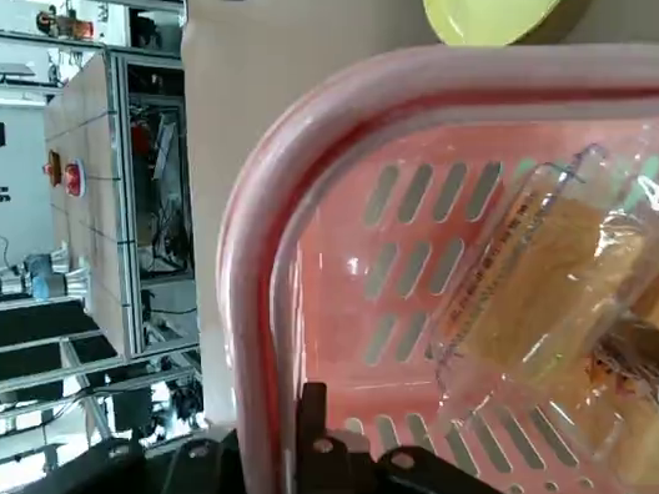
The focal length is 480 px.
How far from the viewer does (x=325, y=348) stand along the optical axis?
25.5cm

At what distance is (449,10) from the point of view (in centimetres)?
51.4

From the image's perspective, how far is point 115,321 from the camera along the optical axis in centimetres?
191.7

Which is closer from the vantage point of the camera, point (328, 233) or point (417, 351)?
point (328, 233)

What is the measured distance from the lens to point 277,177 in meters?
0.087

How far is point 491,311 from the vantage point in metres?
0.261

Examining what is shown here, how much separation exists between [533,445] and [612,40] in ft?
1.128

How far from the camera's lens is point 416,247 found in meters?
0.251

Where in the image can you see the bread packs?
(574, 295)

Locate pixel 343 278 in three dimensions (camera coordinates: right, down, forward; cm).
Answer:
(0.7, 1.6, 24.6)

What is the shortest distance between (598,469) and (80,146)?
2.448 meters

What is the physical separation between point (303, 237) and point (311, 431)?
12.3 centimetres

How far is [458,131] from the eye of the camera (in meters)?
0.223

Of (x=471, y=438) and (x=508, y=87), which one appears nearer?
(x=508, y=87)

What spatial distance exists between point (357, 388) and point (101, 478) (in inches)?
6.97

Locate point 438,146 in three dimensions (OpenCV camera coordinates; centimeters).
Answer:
(5.2, -4.8, 23.1)

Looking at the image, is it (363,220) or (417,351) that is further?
(417,351)

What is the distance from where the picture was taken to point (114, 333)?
1.949 metres
